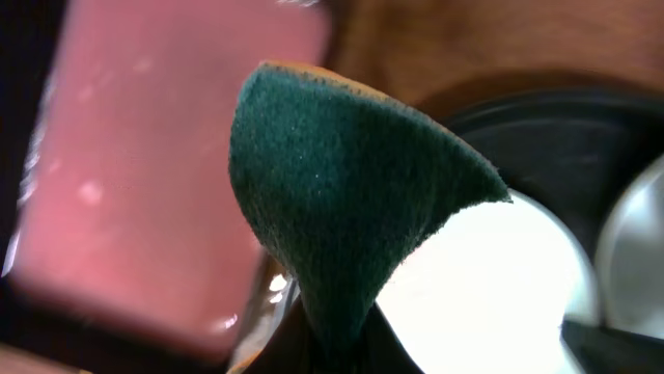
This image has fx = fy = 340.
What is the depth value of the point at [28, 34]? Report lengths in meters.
0.203 m.
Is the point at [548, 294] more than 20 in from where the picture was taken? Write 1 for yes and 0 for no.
0
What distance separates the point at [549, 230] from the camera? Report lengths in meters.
I'd say 0.210 m.
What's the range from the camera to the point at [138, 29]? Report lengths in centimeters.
21.7 cm.
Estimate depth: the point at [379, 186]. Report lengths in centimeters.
The camera is 7.5 cm from the point at [379, 186].
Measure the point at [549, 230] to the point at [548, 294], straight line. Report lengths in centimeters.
Roughly 4.4 cm.
